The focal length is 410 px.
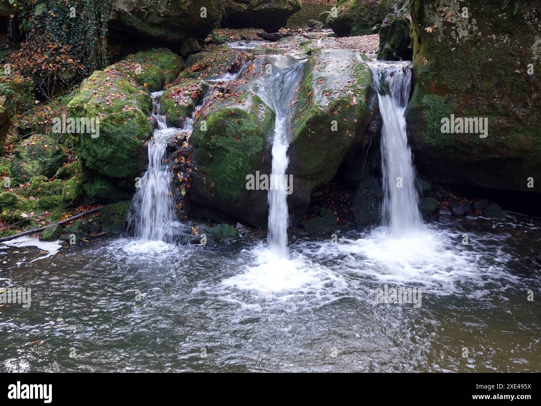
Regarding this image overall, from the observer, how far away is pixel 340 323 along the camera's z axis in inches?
246

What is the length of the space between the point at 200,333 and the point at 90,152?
19.9ft

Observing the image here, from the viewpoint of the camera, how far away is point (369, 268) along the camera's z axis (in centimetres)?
814

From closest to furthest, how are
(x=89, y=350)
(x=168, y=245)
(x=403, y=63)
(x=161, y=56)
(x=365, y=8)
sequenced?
(x=89, y=350), (x=168, y=245), (x=403, y=63), (x=161, y=56), (x=365, y=8)

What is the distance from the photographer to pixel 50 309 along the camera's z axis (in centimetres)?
652

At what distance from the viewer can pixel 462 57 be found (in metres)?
9.48

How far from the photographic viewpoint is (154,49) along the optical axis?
1338cm

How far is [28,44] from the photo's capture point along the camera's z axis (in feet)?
43.8

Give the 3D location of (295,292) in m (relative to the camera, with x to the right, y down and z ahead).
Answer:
(0.44, 1.56, 7.17)

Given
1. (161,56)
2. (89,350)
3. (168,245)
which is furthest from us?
(161,56)

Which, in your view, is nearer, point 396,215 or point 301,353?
point 301,353

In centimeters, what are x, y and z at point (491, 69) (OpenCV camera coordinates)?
(498, -299, 931)

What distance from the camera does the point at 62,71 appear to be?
43.2 feet

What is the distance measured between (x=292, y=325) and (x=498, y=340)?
2888mm

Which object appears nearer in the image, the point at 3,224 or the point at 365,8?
the point at 3,224

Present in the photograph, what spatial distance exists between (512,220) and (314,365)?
7.84 metres

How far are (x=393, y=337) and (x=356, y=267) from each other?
2.36m

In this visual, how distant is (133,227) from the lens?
9.69 metres

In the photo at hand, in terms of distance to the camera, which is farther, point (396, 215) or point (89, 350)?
point (396, 215)

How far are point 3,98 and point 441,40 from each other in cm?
1195

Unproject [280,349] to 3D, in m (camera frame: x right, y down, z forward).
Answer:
(0.14, 2.00, 5.61)

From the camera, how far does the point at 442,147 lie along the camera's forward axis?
10.1m

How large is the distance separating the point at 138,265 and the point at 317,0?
78.0ft
